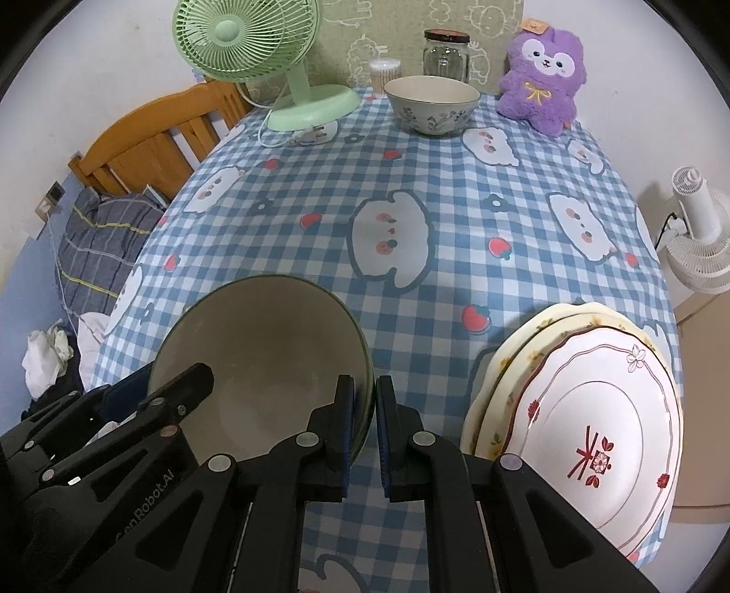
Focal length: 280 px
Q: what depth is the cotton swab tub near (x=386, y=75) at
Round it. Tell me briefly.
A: About 34 centimeters from the camera.
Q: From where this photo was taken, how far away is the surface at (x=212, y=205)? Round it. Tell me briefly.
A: Looks like 31 centimeters.
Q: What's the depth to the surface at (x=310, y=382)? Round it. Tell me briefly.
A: Maybe 15 centimeters.
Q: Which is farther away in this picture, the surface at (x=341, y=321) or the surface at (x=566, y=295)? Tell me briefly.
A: Looks like the surface at (x=566, y=295).
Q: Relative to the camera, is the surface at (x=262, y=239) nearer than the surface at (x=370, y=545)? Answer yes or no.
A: no
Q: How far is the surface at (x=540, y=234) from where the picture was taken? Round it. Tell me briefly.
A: Estimated at 24 centimeters.
